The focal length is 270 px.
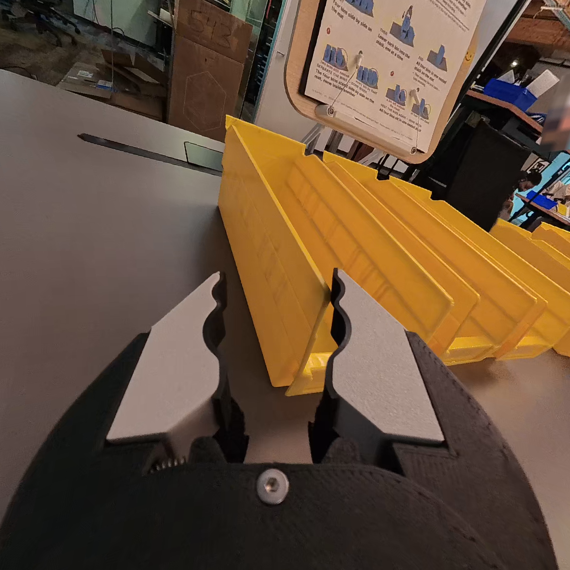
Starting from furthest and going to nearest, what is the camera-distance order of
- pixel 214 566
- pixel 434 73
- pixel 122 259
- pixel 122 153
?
pixel 434 73 → pixel 122 153 → pixel 122 259 → pixel 214 566

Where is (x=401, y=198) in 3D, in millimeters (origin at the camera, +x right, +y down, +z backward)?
(160, -119, -384)

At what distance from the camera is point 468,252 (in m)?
0.30

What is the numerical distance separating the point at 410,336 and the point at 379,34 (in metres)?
0.53

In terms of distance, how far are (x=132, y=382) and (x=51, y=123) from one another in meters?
0.45

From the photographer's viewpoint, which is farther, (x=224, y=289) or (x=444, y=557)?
(x=224, y=289)

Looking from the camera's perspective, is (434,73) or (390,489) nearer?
(390,489)

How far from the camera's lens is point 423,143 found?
53.5cm

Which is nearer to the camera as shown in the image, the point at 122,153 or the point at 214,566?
the point at 214,566

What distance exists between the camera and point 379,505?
0.152ft

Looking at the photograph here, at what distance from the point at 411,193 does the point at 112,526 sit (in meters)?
0.53

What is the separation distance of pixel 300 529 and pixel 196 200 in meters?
0.36

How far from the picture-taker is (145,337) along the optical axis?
0.290 ft

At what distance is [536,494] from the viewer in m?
0.22

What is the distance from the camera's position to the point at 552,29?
4.94 m

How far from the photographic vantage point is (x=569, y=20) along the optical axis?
4.20m

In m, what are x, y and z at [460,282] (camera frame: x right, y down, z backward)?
(0.137, -0.002, -0.216)

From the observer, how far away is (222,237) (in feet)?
1.03

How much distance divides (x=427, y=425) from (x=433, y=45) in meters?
0.62

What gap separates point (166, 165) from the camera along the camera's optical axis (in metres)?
0.40

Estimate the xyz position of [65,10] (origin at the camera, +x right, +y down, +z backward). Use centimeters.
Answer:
(-320.8, -400.2, -410.6)

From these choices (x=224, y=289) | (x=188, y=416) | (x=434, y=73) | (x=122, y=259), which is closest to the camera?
(x=188, y=416)

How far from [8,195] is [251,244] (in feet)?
0.70
